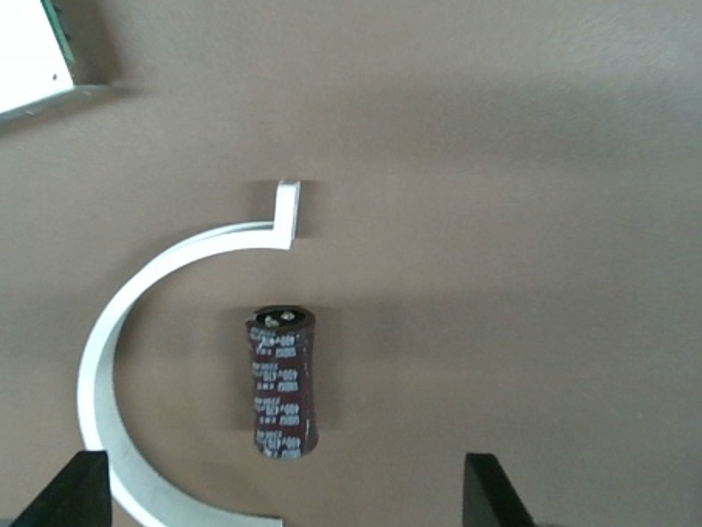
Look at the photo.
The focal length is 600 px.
- Range to the surface at (112, 397) in m?
= 0.276
- how about the capacitor at (284, 380), is it farther than 0.2 m from the camera
= Yes
- Distance from camera: which is greater, the surface at (368, 188) or the surface at (499, 502)?
= surface at (368, 188)
- Tell me if the surface at (237, 143) is nearer to the camera than 0.2 m.
= No
- Tell me which of the surface at (665, 425) and the surface at (37, 13) sits nearer to the lens.
= surface at (37, 13)
- Straight-line distance, the surface at (665, 425) to the capacitor at (284, 380) in m?
= 0.192
- So how far away from us is the surface at (654, 262) in this picture in m?
= 0.276
- What's the 3D distance the surface at (654, 262) to the surface at (499, 502) in m?
= 0.190
